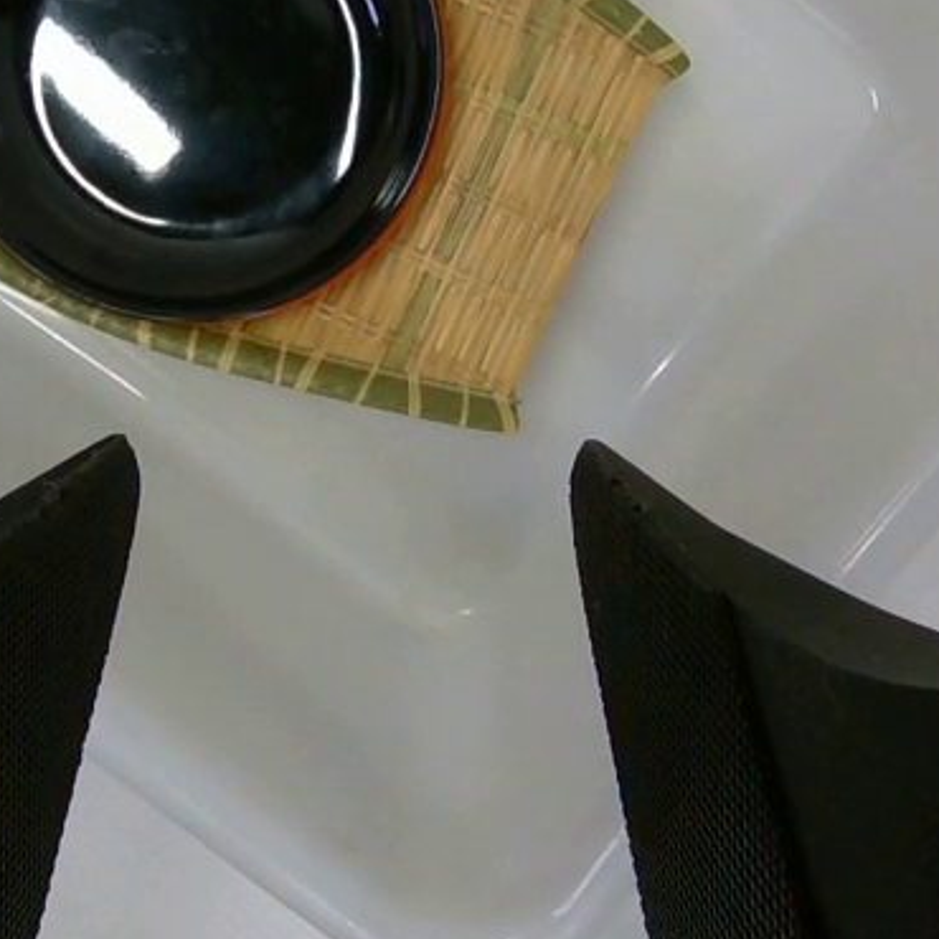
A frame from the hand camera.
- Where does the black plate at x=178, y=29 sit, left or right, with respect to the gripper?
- Left
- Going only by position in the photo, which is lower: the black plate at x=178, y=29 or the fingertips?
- The fingertips
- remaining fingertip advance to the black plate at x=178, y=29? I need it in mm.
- 175mm
